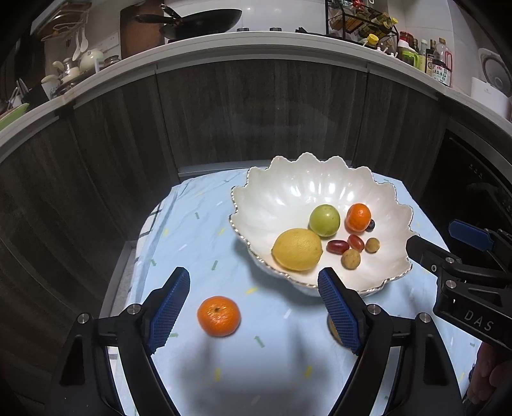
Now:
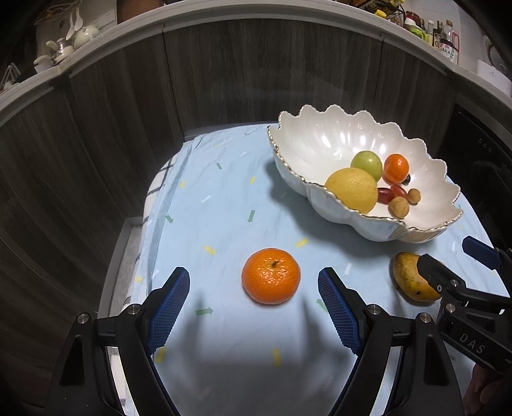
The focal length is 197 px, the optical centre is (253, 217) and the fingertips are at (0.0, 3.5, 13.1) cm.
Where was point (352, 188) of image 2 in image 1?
[292, 249]
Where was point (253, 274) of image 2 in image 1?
[202, 315]
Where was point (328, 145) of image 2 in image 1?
[297, 194]
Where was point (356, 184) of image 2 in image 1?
[296, 246]
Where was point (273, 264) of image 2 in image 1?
[215, 309]
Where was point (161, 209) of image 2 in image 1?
[148, 253]
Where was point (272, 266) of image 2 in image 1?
[215, 311]
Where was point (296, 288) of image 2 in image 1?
[234, 327]
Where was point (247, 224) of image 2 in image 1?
[210, 272]
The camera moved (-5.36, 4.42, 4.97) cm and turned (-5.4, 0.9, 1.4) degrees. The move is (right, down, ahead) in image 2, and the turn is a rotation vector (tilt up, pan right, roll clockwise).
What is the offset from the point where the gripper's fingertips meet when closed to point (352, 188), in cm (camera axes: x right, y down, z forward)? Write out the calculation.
Match in image 1: (292, 249)
Lens distortion: too large to triangulate
Depth ≈ 17.3 cm
Right of the camera ≈ 9.6 cm
Down from the camera ≈ -2.9 cm
From the fingertips = (right, down, depth) - fingertips = (9.6, -2.9, 17.3) - (0.0, 3.5, 13.1) = (9.6, -6.4, 4.2) cm
Would closing now pinch that exact spot? no
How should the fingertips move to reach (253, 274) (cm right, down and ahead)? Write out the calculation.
Match in image 1: (202, 315)
Lens distortion: too large to triangulate
Depth ≈ 13.9 cm
Right of the camera ≈ 0.0 cm
Down from the camera ≈ 4.2 cm
From the fingertips = (right, down, depth) - fingertips = (0.0, 4.2, 13.9) - (0.0, 3.5, 13.1) = (0.0, 0.7, 0.8) cm
Would closing now pinch that exact spot? maybe
